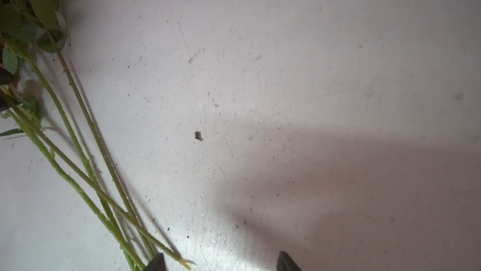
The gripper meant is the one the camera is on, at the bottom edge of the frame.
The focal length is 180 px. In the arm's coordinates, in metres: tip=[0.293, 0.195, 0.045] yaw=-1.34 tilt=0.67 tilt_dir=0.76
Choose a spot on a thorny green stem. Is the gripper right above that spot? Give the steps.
Thorny green stem: at (29, 60)
Spot straight below the gripper: (243, 240)
Gap right in the picture ≈ -0.273 m
Gap up in the picture ≈ 0.178 m
Picture right, in the arm's axes = (cos(yaw), sin(yaw)) = (cos(-1.34), sin(-1.34)) = (0.229, -0.973)
Picture up, in the arm's axes = (-sin(yaw), cos(yaw)) = (0.973, 0.229)
Move = gap right × picture right + gap up × picture up = -0.273 × (0.229, -0.973) + 0.178 × (0.973, 0.229) = (0.111, 0.306) m
Target = tip + move = (0.293, 0.195) + (0.111, 0.306) = (0.404, 0.501) m
Length of the move = √(0.111² + 0.306²) = 0.326 m
Lined up (within 0.02 m)? 0.326 ≥ 0.02, so no
